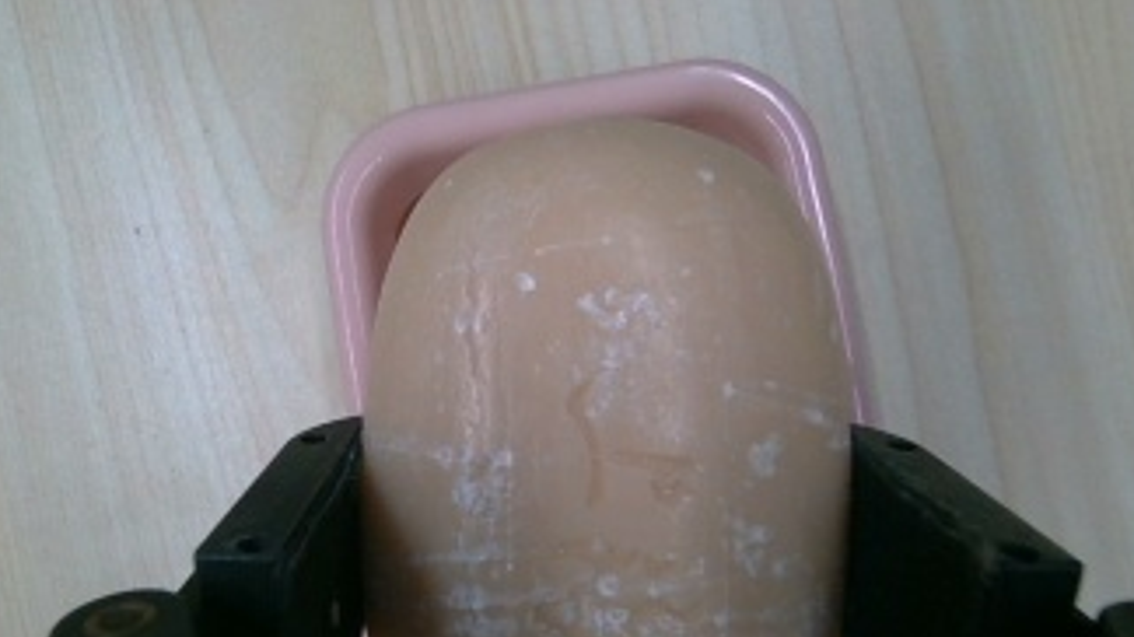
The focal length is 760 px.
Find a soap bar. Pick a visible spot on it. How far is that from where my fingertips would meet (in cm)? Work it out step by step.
Where the fingertips would meet: pixel (580, 456), depth ≈ 11.2 cm
Soap bar: pixel (607, 484), depth ≈ 6.8 cm
Forward = object depth - fingertip depth = 6.8 - 11.2 = -4.4 cm
Right of the fingertips ≈ -0.1 cm
Down from the fingertips ≈ 0.0 cm
Total distance = √(forward² + right² + down²) = √((-4.4)² + (-0.1)² + 0.0²) = 4.4 cm
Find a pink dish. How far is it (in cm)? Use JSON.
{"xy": [708, 96], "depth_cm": 12.8}
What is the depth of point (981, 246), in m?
0.159
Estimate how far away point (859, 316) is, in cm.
15.8
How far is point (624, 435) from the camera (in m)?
0.068
